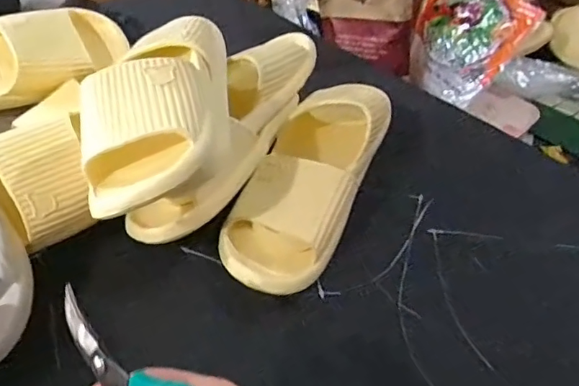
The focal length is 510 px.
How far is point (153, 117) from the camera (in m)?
0.412
